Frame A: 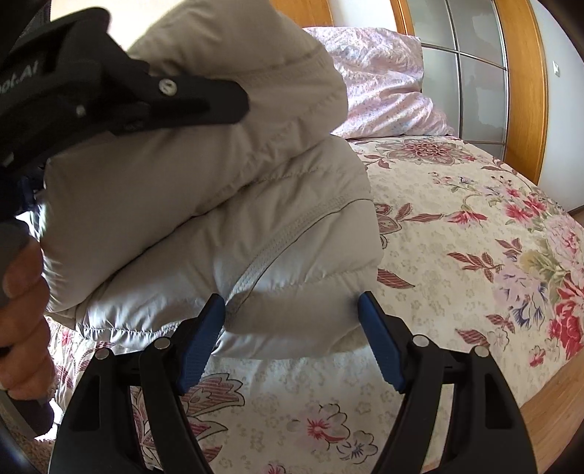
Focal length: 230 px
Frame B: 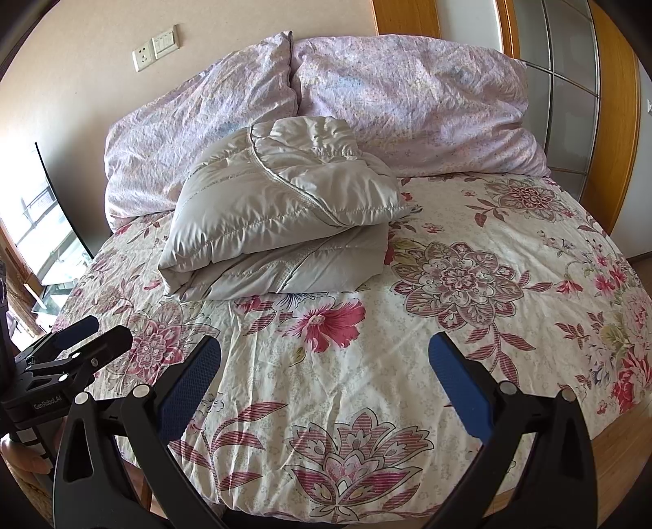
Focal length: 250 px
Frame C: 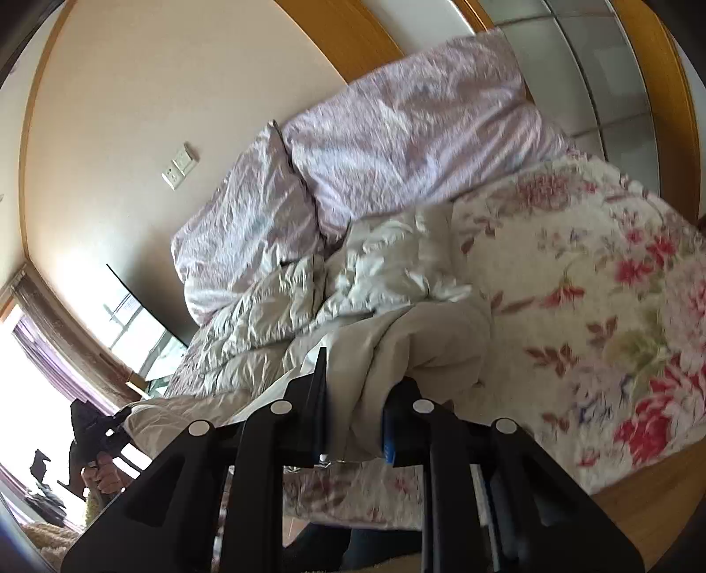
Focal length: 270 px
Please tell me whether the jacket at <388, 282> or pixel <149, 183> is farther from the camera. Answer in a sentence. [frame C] Pixel <149, 183> is deeper.
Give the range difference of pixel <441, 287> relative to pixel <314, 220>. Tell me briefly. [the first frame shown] About 1.0 inches further away.
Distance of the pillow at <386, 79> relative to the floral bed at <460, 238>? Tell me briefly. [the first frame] About 16.7 inches apart.
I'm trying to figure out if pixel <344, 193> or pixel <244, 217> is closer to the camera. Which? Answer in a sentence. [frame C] Pixel <344, 193> is nearer the lens.
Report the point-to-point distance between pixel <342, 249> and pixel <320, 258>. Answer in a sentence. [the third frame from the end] The distance is about 0.5 inches.
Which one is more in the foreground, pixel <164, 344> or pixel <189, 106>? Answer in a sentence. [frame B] Pixel <164, 344> is in front.
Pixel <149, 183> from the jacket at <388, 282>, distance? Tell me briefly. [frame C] Roughly 40.2 inches.
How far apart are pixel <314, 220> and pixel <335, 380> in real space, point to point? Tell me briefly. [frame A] Approximately 3.5 inches.
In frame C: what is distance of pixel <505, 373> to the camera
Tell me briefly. Looks like 8.0 inches.
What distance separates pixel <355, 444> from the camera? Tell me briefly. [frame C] Approximately 3.4 inches.
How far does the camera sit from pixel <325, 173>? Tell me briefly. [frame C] Looks like 22.0 inches.
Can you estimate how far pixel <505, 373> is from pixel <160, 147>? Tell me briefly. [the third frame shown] Around 42.6 inches, point to point.
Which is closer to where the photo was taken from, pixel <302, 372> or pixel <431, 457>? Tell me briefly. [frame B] Closer: pixel <431, 457>
